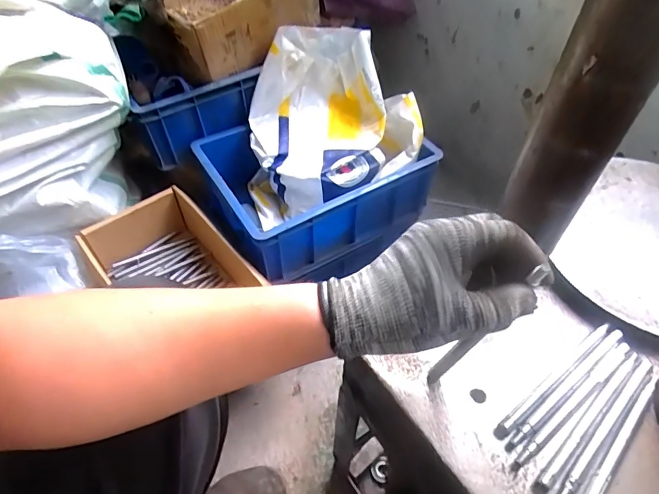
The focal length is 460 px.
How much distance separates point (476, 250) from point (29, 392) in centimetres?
29.9

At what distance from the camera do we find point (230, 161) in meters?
0.914

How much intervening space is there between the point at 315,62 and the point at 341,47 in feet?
0.236

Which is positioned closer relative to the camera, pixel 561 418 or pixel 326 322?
pixel 326 322

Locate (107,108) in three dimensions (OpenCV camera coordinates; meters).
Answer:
(-0.358, -0.224, 0.744)

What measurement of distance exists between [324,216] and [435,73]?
0.661 metres

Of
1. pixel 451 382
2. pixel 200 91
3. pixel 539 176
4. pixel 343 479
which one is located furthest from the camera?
pixel 200 91

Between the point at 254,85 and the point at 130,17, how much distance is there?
0.227m

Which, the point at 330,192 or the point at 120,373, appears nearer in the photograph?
the point at 120,373

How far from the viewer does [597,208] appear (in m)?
0.524

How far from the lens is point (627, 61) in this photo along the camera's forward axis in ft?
0.937

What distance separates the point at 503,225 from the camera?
301 millimetres

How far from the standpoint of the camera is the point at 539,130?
35.0 cm

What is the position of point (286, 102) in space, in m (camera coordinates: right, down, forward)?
(-0.082, -0.280, 0.890)

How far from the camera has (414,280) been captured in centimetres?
29.1

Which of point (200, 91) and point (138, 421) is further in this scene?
point (200, 91)

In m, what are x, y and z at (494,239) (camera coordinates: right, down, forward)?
(0.107, -0.005, 0.297)

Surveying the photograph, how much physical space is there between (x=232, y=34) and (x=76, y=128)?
29.7 centimetres

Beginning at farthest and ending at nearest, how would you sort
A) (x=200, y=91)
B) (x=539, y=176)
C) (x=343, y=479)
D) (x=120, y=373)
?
(x=200, y=91) > (x=343, y=479) > (x=539, y=176) > (x=120, y=373)

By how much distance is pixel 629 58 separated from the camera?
0.284 meters

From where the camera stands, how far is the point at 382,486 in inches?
29.68

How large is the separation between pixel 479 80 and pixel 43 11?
0.894m

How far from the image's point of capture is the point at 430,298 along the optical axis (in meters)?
0.286
